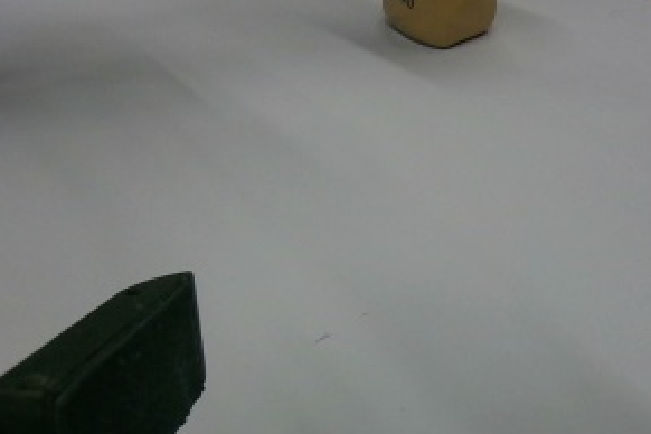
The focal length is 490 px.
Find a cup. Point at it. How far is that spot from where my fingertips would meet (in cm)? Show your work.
Where the fingertips would meet: pixel (433, 287), depth ≈ 11.2 cm
Cup: pixel (439, 14), depth ≈ 31.9 cm
Forward = object depth - fingertip depth = 31.9 - 11.2 = 20.7 cm
Right of the fingertips ≈ 2.0 cm
Down from the fingertips ≈ -16.7 cm
Straight-line distance = √(forward² + right² + down²) = √(20.7² + 2.0² + (-16.7)²) = 26.7 cm
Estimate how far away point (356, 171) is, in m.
0.25
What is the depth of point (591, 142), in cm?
26.1
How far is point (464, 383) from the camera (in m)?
0.17
